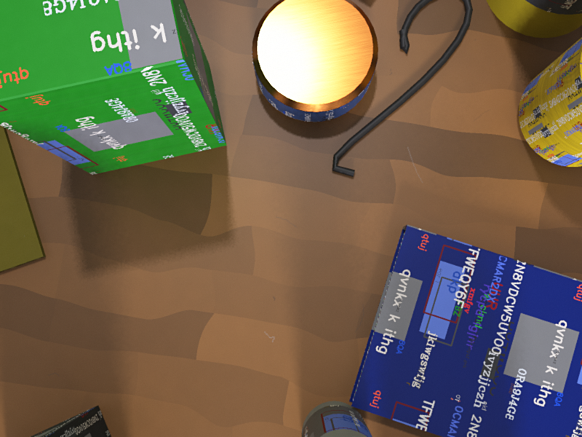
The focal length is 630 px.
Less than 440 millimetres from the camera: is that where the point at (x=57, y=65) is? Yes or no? Yes.
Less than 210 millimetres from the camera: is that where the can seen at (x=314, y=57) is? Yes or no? No.
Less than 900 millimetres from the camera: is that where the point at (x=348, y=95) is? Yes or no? Yes.
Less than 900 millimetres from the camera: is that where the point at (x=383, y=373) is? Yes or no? Yes.
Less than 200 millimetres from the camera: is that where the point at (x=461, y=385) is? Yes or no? No.
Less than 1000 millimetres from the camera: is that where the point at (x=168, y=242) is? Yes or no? Yes.
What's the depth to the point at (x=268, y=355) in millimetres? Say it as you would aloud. Four hundred thirty-four millimetres.
